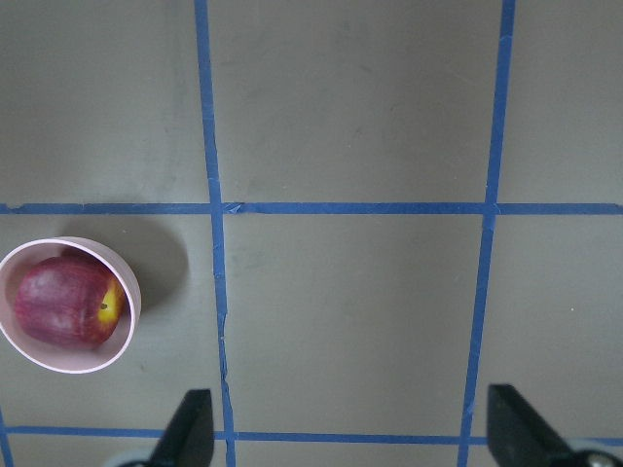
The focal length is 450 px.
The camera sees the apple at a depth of 35.6cm.
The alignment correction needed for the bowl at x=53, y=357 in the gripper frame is 23.8cm left and 7.1cm down.
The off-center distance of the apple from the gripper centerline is 20.6cm left.
